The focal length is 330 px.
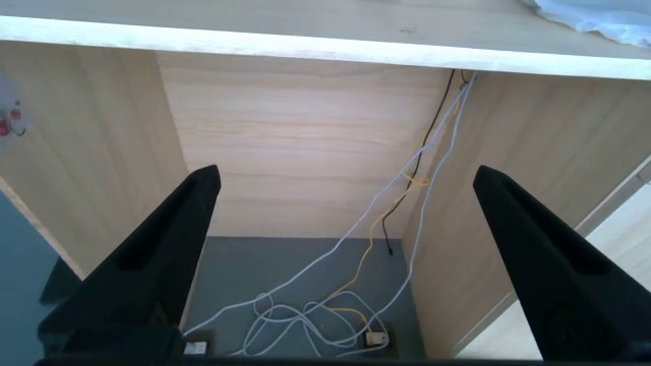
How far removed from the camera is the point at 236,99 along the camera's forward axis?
0.794 m

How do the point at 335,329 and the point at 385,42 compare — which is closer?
the point at 385,42

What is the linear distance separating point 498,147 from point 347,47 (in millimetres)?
528

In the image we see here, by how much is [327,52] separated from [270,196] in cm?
81.3

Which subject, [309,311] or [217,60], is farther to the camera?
[309,311]

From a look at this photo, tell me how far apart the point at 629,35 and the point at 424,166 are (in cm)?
68.3

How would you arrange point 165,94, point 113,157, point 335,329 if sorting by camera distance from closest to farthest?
point 113,157, point 165,94, point 335,329

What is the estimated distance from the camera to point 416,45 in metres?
0.251

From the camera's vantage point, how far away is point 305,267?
1123mm

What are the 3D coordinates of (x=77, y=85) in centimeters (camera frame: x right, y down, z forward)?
(-35.0, -15.6, 48.3)

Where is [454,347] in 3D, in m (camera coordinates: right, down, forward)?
(0.315, 0.370, 0.836)

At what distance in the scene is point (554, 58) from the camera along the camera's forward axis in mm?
259

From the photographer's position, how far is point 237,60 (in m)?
0.730

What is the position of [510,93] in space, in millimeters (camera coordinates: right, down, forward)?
(348, -192, 638)

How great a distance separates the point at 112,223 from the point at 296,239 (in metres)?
0.665

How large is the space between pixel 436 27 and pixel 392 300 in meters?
0.928

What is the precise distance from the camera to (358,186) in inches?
40.51

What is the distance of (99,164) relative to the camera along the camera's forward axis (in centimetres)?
54.3

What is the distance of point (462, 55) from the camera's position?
0.256m

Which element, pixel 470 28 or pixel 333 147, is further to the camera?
pixel 333 147

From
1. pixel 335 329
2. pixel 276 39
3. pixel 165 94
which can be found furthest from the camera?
pixel 335 329

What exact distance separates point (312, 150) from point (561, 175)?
56.9 cm

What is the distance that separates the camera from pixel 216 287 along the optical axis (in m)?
1.068
